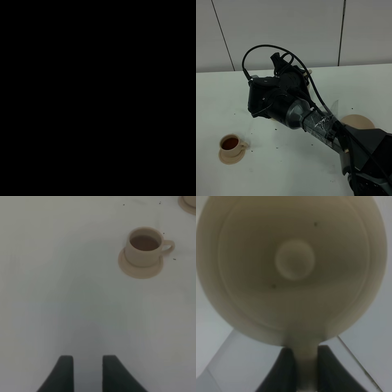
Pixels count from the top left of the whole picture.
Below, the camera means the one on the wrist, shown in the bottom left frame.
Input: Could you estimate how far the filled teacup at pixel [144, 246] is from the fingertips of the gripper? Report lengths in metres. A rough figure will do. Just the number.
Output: 0.10
